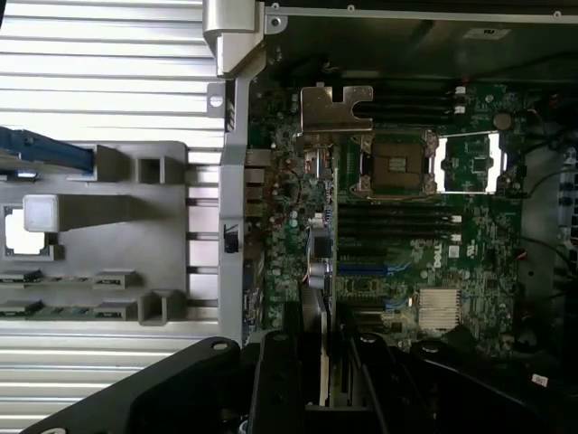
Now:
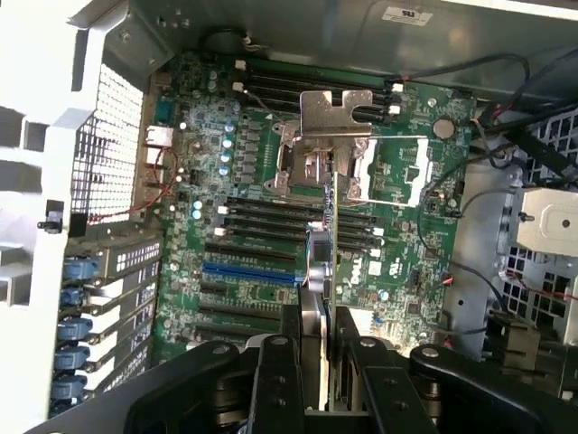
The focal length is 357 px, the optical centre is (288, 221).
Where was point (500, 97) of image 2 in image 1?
[550, 86]
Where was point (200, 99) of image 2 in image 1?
[284, 119]
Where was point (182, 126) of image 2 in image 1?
[273, 146]
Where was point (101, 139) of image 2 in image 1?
hidden
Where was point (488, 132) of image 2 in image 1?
[546, 120]
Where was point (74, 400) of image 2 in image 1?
hidden
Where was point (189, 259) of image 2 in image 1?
[289, 263]
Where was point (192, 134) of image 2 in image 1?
[280, 151]
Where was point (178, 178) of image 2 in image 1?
[274, 192]
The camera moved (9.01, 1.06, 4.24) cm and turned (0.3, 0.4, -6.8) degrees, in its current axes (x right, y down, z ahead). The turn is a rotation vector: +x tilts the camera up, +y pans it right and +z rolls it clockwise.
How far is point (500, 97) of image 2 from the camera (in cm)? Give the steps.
In image 1: (550, 86)
Lens distortion: small
With the camera's turn undone = (550, 86) rotated by (-0.3, -0.4, 6.8) degrees = (560, 120)
Shift in x = 560 - 500 = 60 px
Pixels from centre = 560 - 288 = 272 px
Depth = (focal length × move right - pixels from centre × move ahead) / shift = (357 × 9.01 - 272 × 4.24) / 60 = (3216.57 - 1153.28) / 60 = 2063.29 / 60 = 34.4 cm
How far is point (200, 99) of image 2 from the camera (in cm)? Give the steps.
In image 1: (284, 119)
Lens distortion: small
With the camera's turn undone = (284, 119) rotated by (-0.3, -0.4, 6.8) degrees = (293, 121)
Shift in x = 293 - 200 = 93 px
Pixels from centre = 293 - 288 = 5 px
Depth = (focal length × move right - pixels from centre × move ahead) / shift = (357 × 9.01 - 5 × 4.24) / 93 = (3216.57 - 21.2) / 93 = 3195.37 / 93 = 34.4 cm
